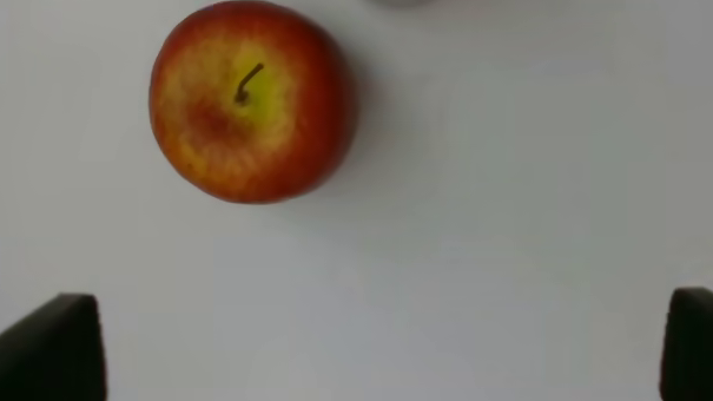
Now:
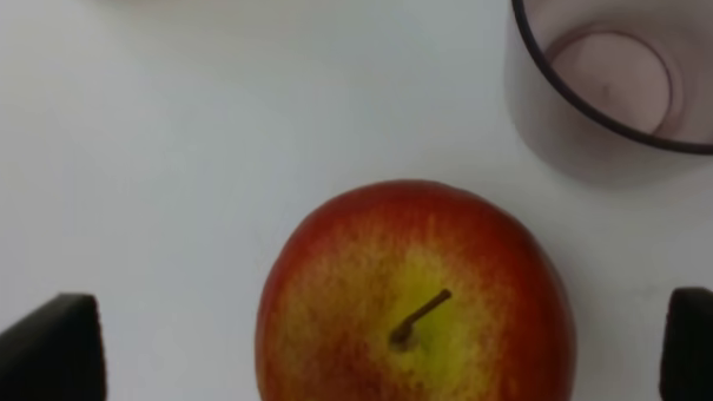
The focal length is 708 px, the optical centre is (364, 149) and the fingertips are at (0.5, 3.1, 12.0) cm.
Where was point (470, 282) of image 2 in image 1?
[280, 62]
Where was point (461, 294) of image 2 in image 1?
[274, 69]
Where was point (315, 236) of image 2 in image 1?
[182, 35]
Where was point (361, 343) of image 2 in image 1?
[215, 101]
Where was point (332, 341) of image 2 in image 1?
[196, 99]
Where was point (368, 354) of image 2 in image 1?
[220, 107]
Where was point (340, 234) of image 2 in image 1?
[197, 33]
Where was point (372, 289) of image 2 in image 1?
[221, 68]
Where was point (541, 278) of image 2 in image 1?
[326, 58]
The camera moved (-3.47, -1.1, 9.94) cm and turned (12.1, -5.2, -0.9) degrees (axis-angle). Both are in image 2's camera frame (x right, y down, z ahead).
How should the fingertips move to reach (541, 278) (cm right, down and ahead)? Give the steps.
Match in image 1: (326, 58)
Lens distortion: small
With the camera's turn undone = (326, 58) rotated by (-12.1, 5.2, 0.9) degrees = (391, 208)
Parallax in x = 391 - 541 = -150 px
Pixels from centre = 391 - 364 = 27 px
Depth = (focal length * move right - pixels from centre * move ahead) / parallax = (708 * (-3.47) - 27 * 9.94) / (-150) = (-2456.76 - 268.38) / (-150) = -2725.14 / (-150) = 18.2 cm
Right of the camera = (x - centre x) * depth / focal length = (541 - 364) * 18.2 / 708 = 4.5 cm
Down from the camera = (y - centre y) * depth / focal length = (278 - 149) * 18.2 / 708 = 3.3 cm
Offset = (right, down, depth) - fingertips = (4.5, 3.3, 18.2) - (0.5, 3.1, 12.0) = (4.0, 0.2, 6.2) cm
Is that point where the fingertips would close? no
